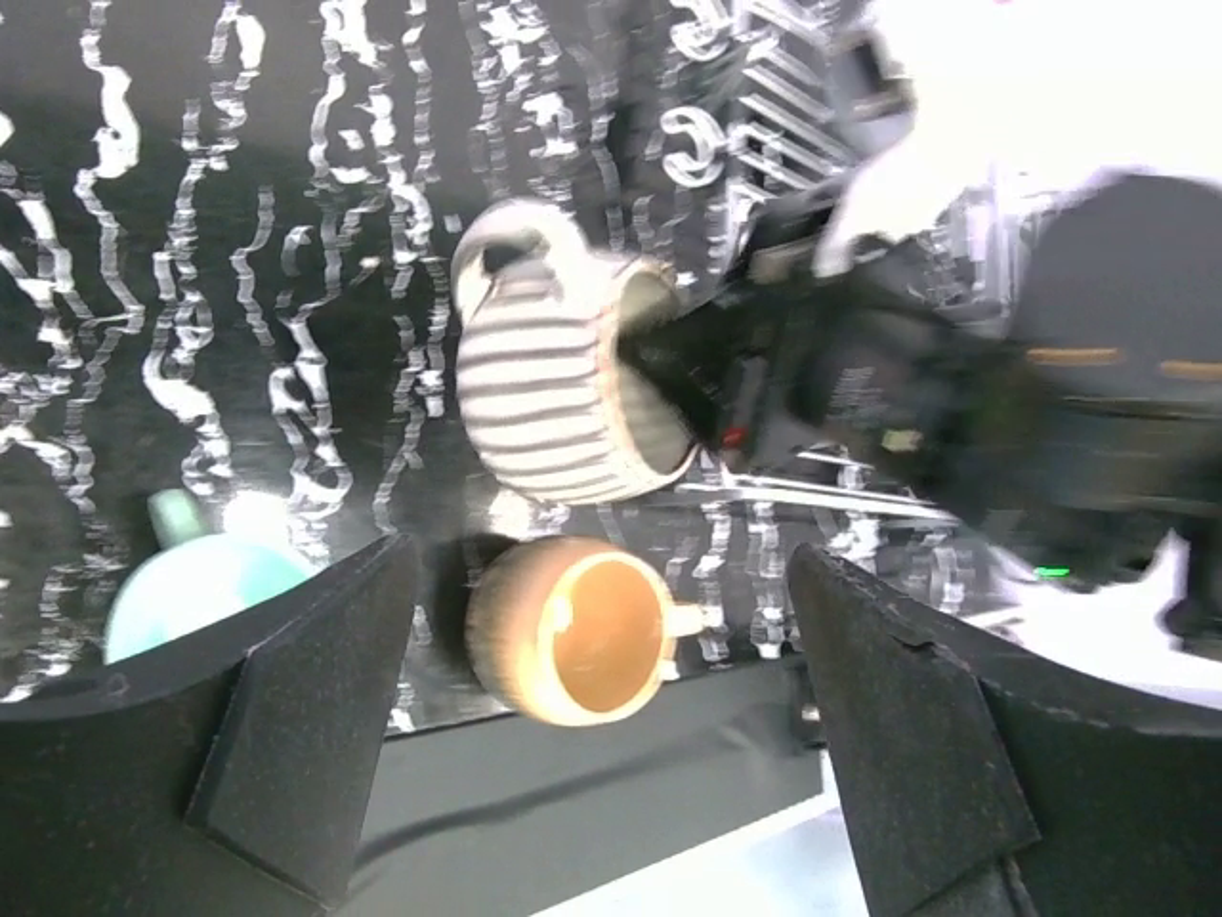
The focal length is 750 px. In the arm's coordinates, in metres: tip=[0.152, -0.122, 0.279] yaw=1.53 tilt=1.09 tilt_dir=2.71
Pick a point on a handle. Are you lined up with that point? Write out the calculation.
Handle: pixel (176, 514)
Going straight down, the gripper lands at: (277, 544)
Error right in the image ≈ -0.051 m
Error up in the image ≈ 0.012 m
Image right, in the arm's axes = (cos(yaw), sin(yaw)) = (cos(1.53), sin(1.53)) = (0.041, 0.999)
Image up, in the arm's axes = (-sin(yaw), cos(yaw)) = (-0.999, 0.041)
Move = error right × image right + error up × image up = -0.051 × (0.041, 0.999) + 0.012 × (-0.999, 0.041) = (-0.014, -0.050) m
New position = tip + move = (0.152, -0.122) + (-0.014, -0.050) = (0.138, -0.172) m
Distance to move = √((-0.014)² + (-0.050)²) = 0.052 m
Lined up (within 0.02 m)? 0.052 ≥ 0.02, so no
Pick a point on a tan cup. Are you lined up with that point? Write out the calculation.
Tan cup: pixel (575, 621)
Going straight down, the gripper lands at: (277, 544)
Error right in the image ≈ 0.156 m
Error up in the image ≈ -0.044 m
Image right, in the arm's axes = (cos(yaw), sin(yaw)) = (cos(1.53), sin(1.53)) = (0.041, 0.999)
Image up, in the arm's axes = (-sin(yaw), cos(yaw)) = (-0.999, 0.041)
Move = error right × image right + error up × image up = 0.156 × (0.041, 0.999) + (-0.044) × (-0.999, 0.041) = (0.050, 0.154) m
New position = tip + move = (0.152, -0.122) + (0.050, 0.154) = (0.202, 0.032) m
Distance to move = √(0.050² + 0.154²) = 0.162 m
Lined up (within 0.02 m)? 0.162 ≥ 0.02, so no
